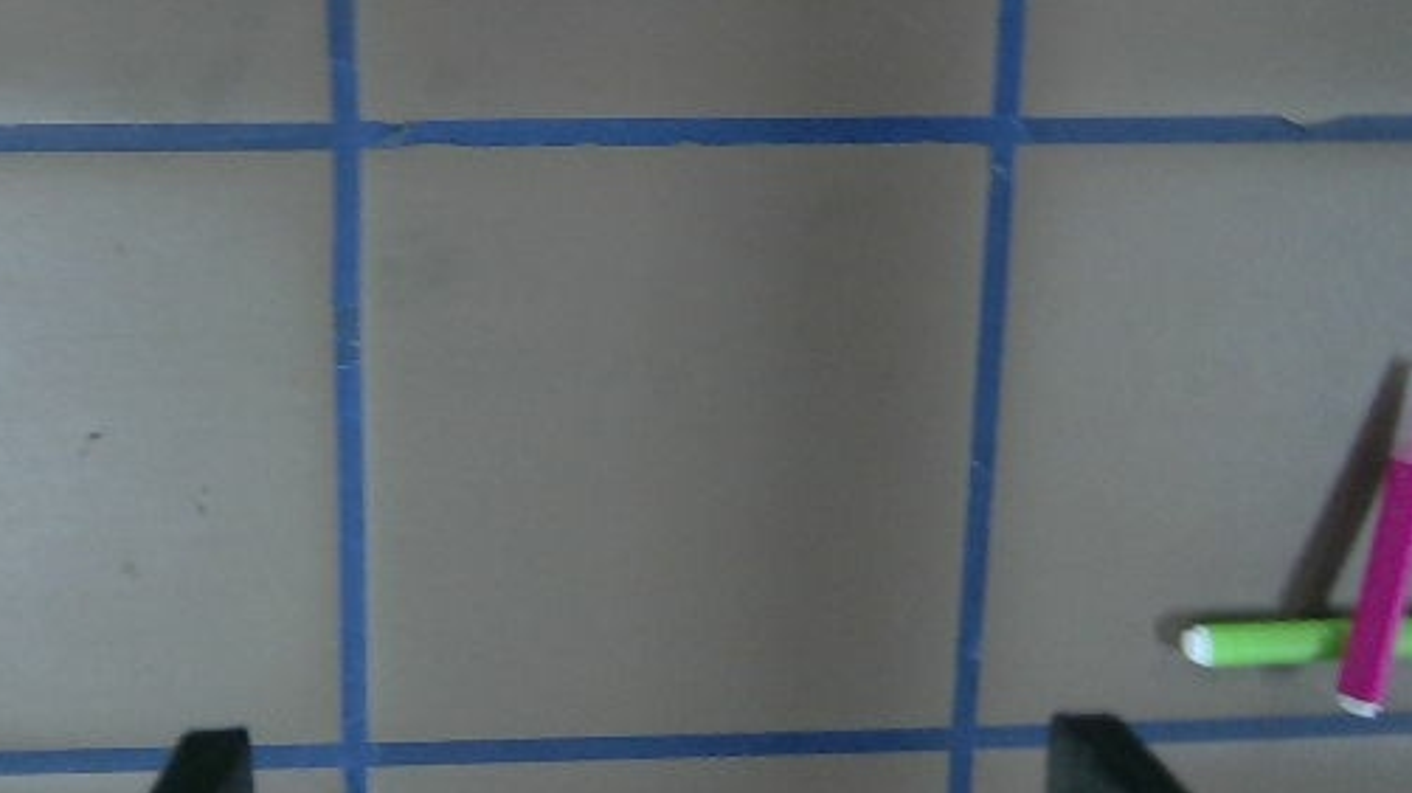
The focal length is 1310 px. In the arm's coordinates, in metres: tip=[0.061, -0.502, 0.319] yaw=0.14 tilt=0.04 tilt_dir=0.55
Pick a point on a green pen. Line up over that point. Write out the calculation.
Green pen: at (1236, 645)
Spot straight below the gripper: (548, 354)
Offset right in the picture ≈ 0.261 m
Offset up in the picture ≈ -0.121 m
Picture right, in the arm's axes = (cos(yaw), sin(yaw)) = (cos(0.14), sin(0.14)) = (0.990, 0.140)
Picture up, in the arm's axes = (-sin(yaw), cos(yaw)) = (-0.140, 0.990)
Move = offset right × picture right + offset up × picture up = 0.261 × (0.990, 0.140) + (-0.121) × (-0.140, 0.990) = (0.275, -0.083) m
New position = tip + move = (0.061, -0.502) + (0.275, -0.083) = (0.336, -0.585) m
Distance to move = √(0.275² + (-0.083)²) = 0.287 m
Lined up to begin with (within 0.02 m)? 0.287 ≥ 0.02, so no
